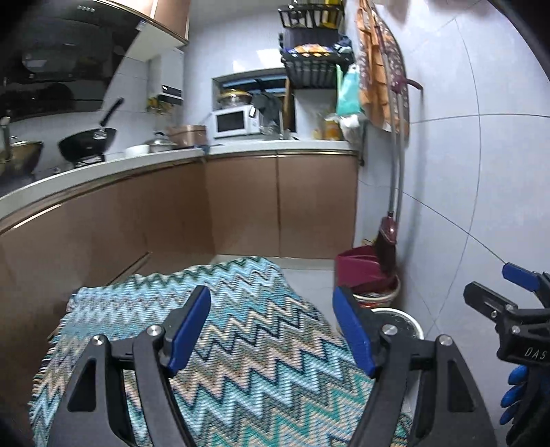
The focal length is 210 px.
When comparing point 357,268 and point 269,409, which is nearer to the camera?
point 269,409

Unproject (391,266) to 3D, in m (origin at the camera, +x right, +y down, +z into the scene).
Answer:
(0.402, 0.119, 0.630)

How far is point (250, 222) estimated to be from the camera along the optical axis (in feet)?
4.220

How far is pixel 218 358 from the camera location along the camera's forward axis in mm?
288

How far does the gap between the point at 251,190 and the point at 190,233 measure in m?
0.423

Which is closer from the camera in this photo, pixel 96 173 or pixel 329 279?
pixel 96 173

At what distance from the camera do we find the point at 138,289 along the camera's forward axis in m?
0.447

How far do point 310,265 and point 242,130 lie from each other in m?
1.169

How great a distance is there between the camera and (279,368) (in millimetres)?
271

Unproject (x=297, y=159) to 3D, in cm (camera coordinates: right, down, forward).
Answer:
(13.7, -38.9, 109.3)

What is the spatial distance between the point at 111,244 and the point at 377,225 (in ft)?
3.718

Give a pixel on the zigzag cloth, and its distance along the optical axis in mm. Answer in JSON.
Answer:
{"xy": [241, 344], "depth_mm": 317}

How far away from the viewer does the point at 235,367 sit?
0.274 m

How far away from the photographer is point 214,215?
4.291ft

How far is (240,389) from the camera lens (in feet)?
0.777

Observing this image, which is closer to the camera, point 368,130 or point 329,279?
point 368,130

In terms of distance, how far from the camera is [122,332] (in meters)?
0.310

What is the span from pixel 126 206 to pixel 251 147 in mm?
739
